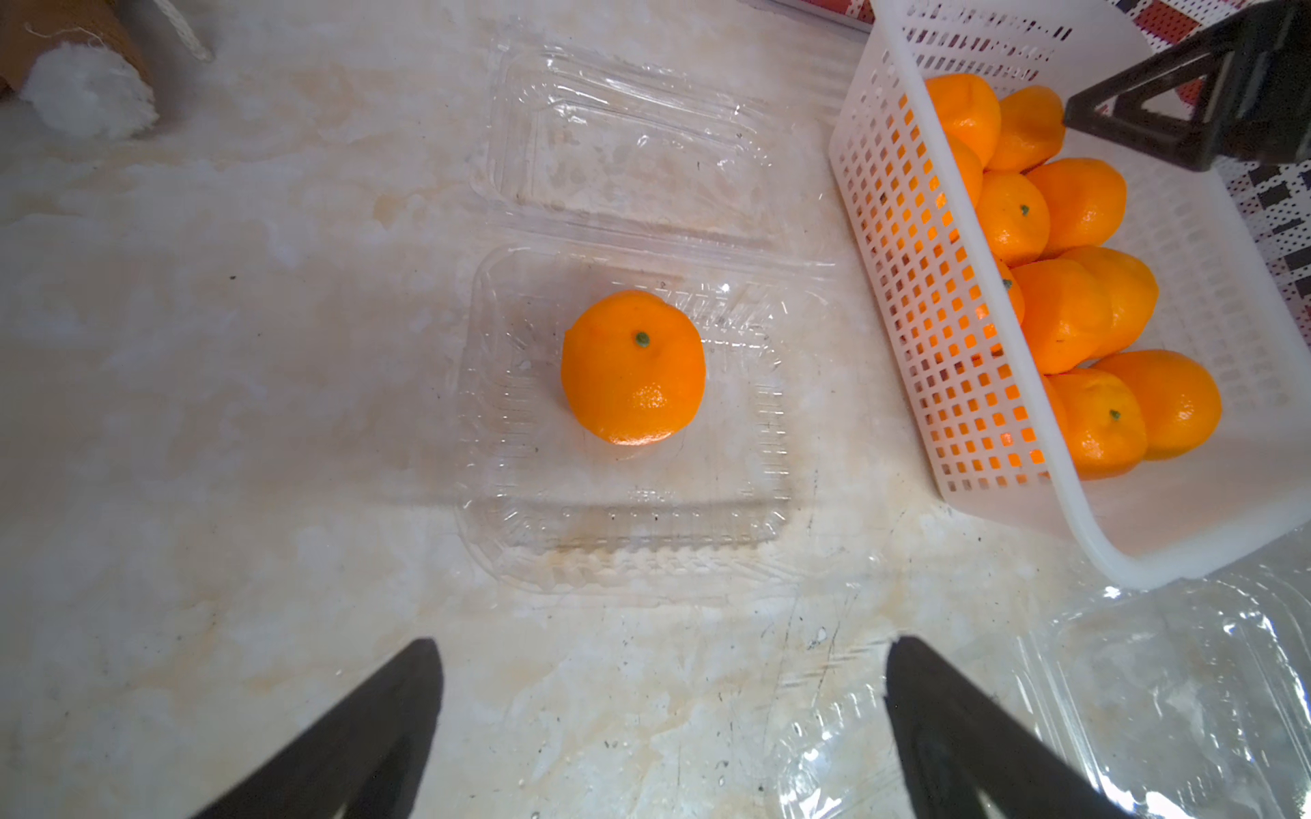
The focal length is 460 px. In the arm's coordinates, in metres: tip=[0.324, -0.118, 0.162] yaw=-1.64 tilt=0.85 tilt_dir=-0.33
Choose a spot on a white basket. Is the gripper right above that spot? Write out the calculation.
White basket: at (1106, 561)
Spot straight below the gripper: (579, 615)
Offset right in the image ≈ 0.211 m
Offset up in the image ≈ 0.021 m
Image right, in the arm's axes = (cos(yaw), sin(yaw)) = (cos(-1.64), sin(-1.64)) = (-0.069, -0.998)
Image up, in the arm's axes = (-sin(yaw), cos(yaw)) = (0.998, -0.069)
Move = offset right · image right + offset up · image up = 0.211 · (-0.069, -0.998) + 0.021 · (0.998, -0.069) = (0.006, -0.212) m
Goal = tip + move = (0.324, -0.118) + (0.006, -0.212) = (0.330, -0.330) m
Distance to move = √(0.006² + (-0.212)²) = 0.212 m
Lined up (within 0.02 m)? 0.212 ≥ 0.02, so no
